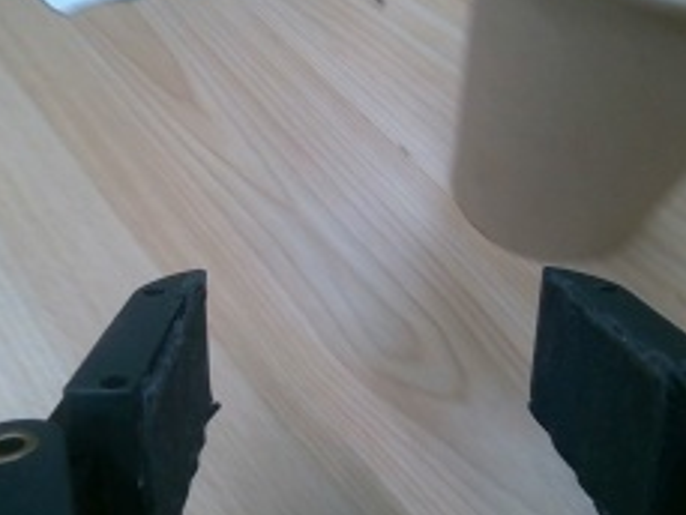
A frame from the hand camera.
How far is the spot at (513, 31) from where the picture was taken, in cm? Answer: Close to 12.2 cm.
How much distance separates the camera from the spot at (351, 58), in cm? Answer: The spot at (351, 58) sits about 21.1 cm away.
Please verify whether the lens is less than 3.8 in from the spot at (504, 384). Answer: Nope
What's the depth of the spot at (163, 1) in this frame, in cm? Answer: I'd say 22.4 cm.
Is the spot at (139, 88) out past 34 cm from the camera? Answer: Nope
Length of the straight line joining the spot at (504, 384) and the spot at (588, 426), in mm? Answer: Roughly 66 mm.
